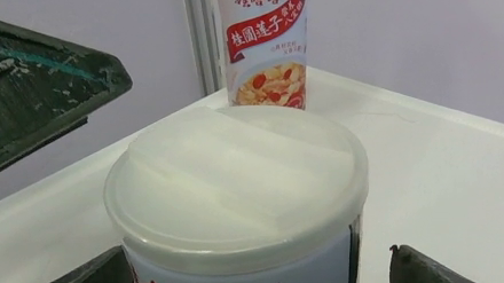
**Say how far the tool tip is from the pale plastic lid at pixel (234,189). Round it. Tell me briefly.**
5 cm away.

